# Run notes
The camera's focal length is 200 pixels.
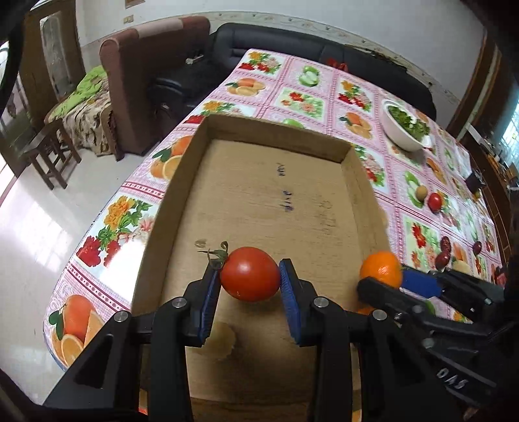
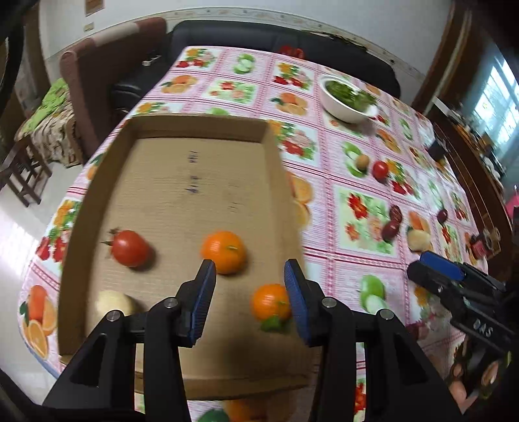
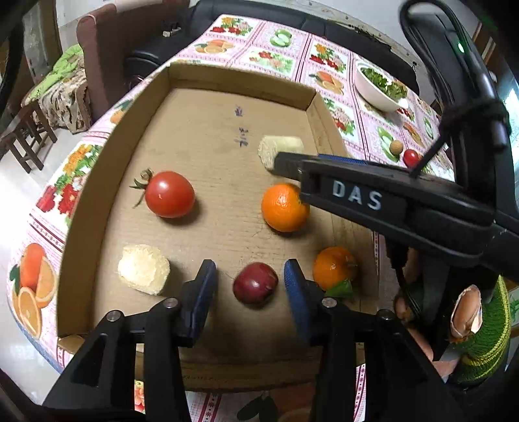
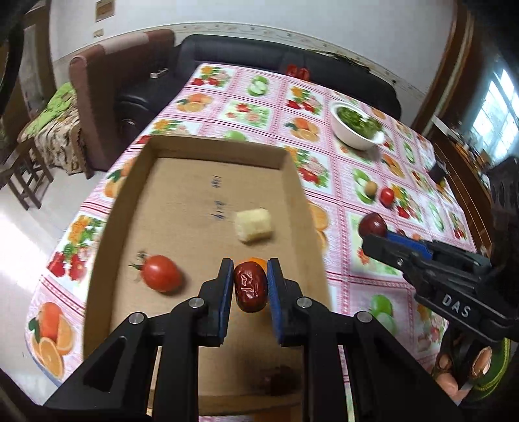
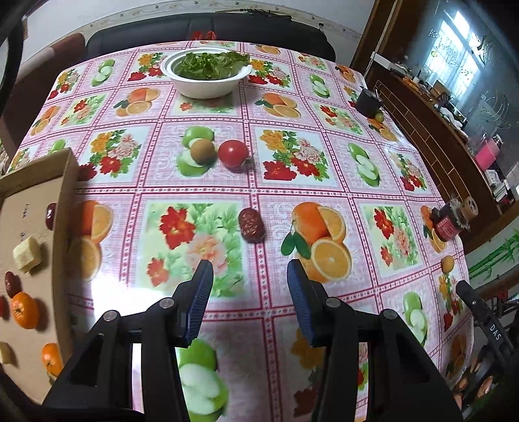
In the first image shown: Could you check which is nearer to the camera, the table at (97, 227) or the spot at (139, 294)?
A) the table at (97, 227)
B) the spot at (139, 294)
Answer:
B)
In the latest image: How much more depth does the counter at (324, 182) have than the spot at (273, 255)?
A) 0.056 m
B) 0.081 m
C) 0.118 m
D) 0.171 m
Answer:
A)
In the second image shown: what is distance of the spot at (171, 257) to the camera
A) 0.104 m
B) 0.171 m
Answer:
B)
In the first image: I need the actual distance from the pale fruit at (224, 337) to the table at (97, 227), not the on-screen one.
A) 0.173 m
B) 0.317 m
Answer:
A)
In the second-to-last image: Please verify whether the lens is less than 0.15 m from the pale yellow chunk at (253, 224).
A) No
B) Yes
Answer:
A)
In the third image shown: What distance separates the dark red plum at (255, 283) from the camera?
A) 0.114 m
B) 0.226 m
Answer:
A)
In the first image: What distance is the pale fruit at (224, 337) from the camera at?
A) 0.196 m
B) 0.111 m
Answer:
B)
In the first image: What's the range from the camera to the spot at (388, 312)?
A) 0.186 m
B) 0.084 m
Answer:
B)
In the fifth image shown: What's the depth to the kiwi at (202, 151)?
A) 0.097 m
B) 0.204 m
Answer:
B)
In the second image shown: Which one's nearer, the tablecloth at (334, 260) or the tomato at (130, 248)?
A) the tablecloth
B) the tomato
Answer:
B)
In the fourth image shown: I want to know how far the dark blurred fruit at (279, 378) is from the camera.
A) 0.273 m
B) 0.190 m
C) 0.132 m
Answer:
C)
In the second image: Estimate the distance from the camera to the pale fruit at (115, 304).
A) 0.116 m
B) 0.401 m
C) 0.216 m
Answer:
A)
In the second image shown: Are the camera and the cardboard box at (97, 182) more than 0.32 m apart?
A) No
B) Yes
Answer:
A)
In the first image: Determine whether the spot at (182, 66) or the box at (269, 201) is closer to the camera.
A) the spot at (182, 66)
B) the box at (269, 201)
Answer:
B)
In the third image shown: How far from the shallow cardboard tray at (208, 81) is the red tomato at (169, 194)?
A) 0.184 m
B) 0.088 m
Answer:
A)
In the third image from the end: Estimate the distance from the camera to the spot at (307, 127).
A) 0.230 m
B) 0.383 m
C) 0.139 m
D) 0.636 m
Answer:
A)
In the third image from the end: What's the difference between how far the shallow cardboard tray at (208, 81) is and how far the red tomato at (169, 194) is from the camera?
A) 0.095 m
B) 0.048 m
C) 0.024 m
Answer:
A)
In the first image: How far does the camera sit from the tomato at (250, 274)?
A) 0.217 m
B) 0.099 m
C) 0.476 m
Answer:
B)
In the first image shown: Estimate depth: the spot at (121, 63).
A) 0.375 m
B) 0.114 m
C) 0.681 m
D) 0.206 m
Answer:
C)
